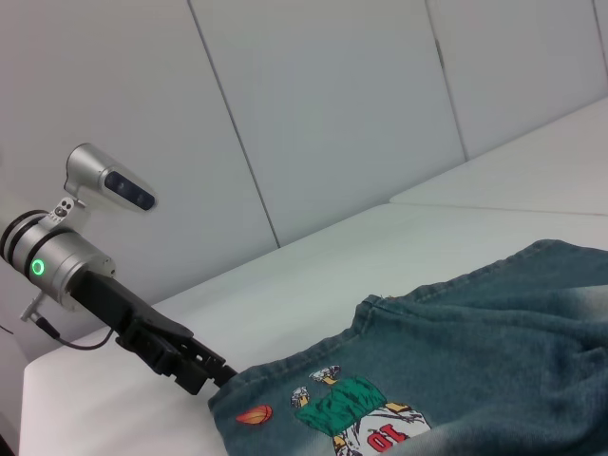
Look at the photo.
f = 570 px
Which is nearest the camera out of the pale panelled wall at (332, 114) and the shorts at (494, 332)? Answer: shorts
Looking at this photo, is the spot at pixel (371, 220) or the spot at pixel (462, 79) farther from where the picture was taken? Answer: spot at pixel (462, 79)
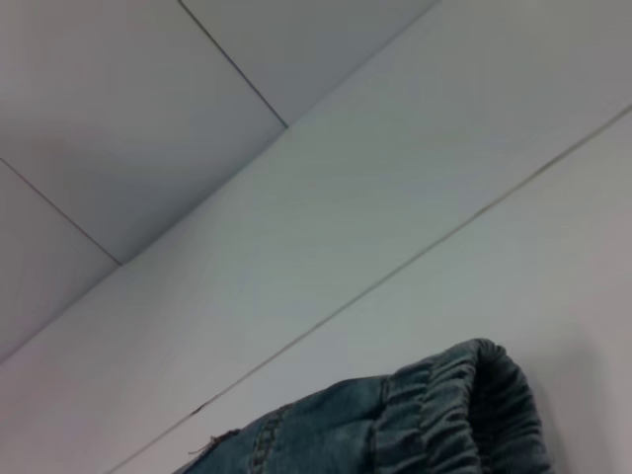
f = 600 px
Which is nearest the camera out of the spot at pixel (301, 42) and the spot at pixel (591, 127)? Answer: spot at pixel (591, 127)
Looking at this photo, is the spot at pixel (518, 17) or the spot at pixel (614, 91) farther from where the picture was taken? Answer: spot at pixel (518, 17)
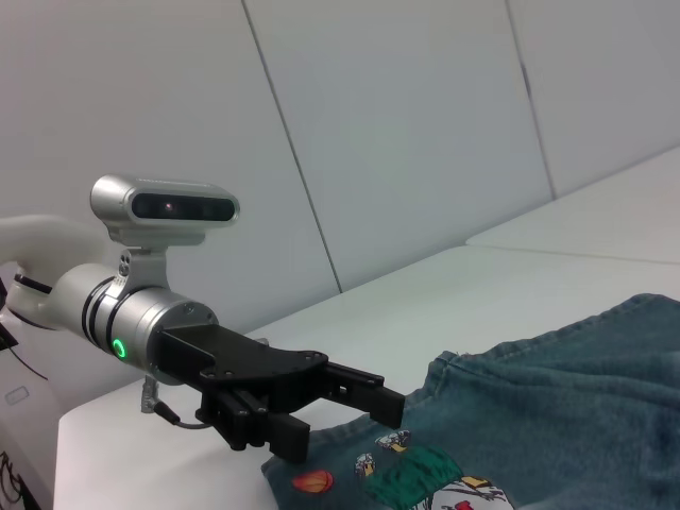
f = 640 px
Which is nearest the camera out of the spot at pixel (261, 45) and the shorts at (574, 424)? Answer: shorts at (574, 424)
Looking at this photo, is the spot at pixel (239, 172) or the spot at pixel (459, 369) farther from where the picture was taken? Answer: spot at pixel (239, 172)
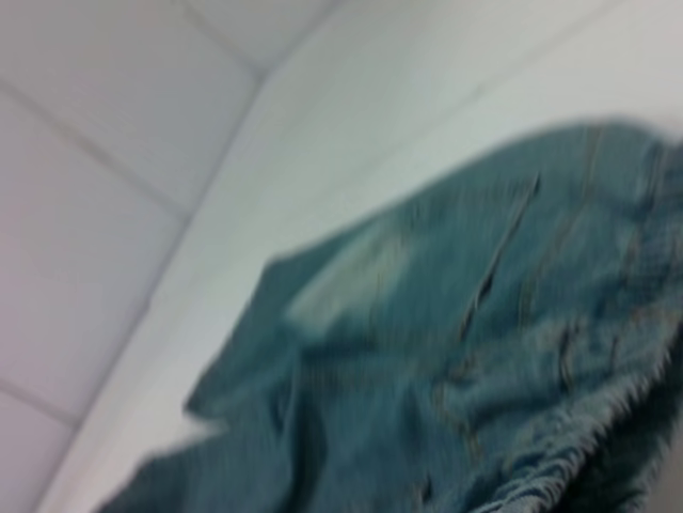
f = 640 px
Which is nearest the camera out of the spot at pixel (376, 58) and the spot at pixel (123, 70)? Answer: spot at pixel (376, 58)
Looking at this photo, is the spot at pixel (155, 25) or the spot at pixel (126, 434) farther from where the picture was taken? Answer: spot at pixel (155, 25)
